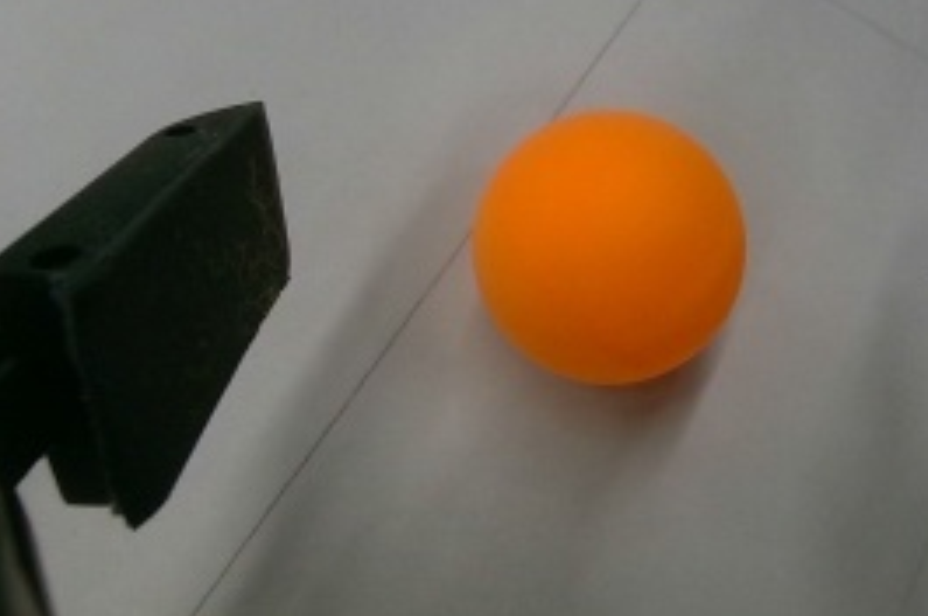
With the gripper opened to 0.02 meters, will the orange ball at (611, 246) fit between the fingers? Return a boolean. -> false
